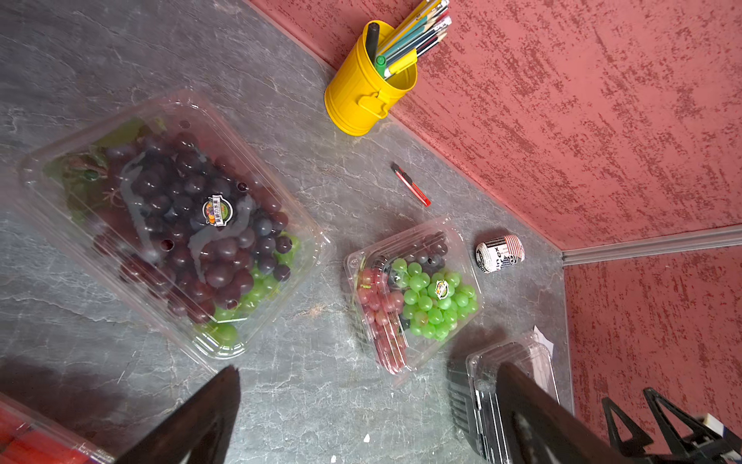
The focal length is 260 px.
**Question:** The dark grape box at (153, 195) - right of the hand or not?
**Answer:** No

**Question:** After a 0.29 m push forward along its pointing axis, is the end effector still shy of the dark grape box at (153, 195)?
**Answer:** No

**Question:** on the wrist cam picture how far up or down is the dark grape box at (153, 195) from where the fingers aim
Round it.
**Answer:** You need 0.02 m up.

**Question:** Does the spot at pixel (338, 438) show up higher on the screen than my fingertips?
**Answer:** No.

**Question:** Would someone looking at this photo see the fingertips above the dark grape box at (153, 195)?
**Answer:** No.

